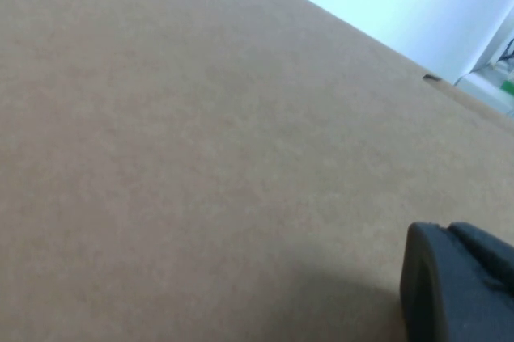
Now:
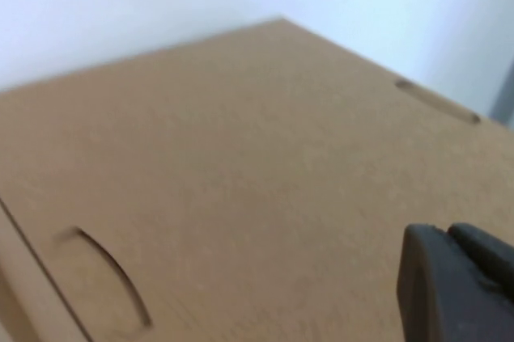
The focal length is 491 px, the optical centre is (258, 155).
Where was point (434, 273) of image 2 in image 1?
on the gripper
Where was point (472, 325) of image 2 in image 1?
on the gripper
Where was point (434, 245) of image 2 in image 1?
on the gripper
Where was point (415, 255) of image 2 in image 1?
on the gripper
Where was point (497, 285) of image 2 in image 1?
on the gripper
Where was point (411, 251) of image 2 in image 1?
on the gripper
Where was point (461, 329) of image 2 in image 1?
on the gripper
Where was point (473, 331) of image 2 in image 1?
on the gripper
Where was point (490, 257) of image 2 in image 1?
on the gripper
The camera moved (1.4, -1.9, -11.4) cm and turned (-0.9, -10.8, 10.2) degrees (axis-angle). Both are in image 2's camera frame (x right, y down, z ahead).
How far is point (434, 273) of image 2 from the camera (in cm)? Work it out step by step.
Match in image 1: it moves with the camera, so can't triangulate
Depth ~ 9.1 cm
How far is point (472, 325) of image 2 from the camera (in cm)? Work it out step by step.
Match in image 1: it moves with the camera, so can't triangulate
Depth ~ 7.4 cm
